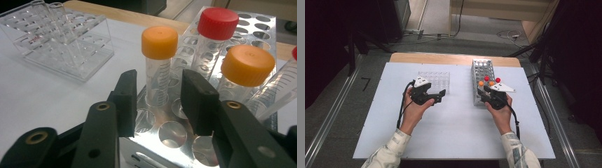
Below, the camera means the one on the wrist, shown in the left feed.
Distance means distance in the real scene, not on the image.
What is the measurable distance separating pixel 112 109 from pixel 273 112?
4.17 inches

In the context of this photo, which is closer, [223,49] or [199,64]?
[199,64]

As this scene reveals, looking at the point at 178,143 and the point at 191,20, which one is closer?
the point at 178,143

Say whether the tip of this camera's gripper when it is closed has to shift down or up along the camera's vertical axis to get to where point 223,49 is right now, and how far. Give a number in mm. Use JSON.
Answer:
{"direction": "up", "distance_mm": 44}

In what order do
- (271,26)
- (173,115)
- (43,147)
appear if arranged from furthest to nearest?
(271,26), (173,115), (43,147)

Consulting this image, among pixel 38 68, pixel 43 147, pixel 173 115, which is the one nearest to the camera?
pixel 43 147

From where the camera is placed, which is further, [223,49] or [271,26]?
[271,26]

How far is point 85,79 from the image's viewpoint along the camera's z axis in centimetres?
23.8

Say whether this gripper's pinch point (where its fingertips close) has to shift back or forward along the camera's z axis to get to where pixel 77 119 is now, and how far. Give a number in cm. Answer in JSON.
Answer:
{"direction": "forward", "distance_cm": 8.3}

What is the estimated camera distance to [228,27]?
0.081 m

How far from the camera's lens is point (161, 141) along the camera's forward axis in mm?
100

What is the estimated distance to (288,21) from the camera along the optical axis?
68.03 inches

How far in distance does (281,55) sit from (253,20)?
0.530ft

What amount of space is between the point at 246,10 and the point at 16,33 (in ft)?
4.696

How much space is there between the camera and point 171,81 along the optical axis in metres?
0.136

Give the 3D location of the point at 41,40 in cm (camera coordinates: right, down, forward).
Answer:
(-15.5, -6.4, 22.0)

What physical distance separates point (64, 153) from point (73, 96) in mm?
177

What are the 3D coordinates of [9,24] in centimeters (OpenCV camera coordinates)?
(-20.9, -9.0, 22.8)

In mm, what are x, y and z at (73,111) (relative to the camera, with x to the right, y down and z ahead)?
(-100, 37, 203)

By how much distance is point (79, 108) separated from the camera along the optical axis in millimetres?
206

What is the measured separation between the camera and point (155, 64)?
0.090 metres

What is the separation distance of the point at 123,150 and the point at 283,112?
209mm

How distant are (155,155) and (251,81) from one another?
6.8 centimetres

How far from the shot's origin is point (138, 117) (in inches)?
4.45

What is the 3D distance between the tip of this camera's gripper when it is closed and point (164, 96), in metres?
0.005

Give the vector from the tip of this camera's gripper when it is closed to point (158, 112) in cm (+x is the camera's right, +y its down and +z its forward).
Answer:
(-0.1, 1.5, 0.2)

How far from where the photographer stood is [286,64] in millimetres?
84
